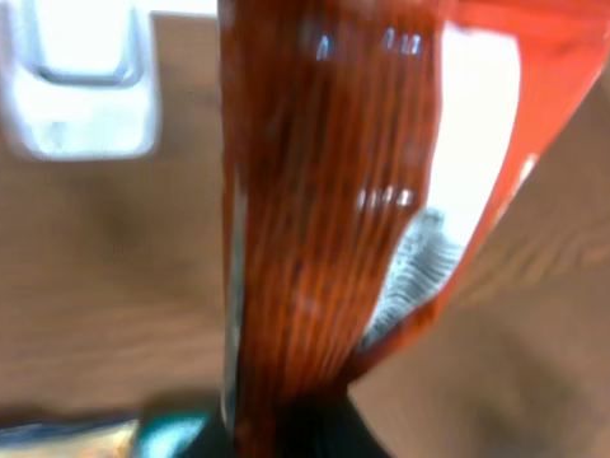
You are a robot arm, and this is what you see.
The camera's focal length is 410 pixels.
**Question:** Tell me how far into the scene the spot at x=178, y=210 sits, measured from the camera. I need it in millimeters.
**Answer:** 315 mm or so.

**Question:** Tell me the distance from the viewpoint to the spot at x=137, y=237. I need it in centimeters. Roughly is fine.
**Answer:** Approximately 30 cm.

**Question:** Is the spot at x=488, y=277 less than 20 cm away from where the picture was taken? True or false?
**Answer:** false

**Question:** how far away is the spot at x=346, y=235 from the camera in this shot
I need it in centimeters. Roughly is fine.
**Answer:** Approximately 6 cm.

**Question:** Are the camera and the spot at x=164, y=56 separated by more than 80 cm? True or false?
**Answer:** false

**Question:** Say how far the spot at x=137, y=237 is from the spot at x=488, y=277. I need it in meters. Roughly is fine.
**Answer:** Just about 0.34 m.

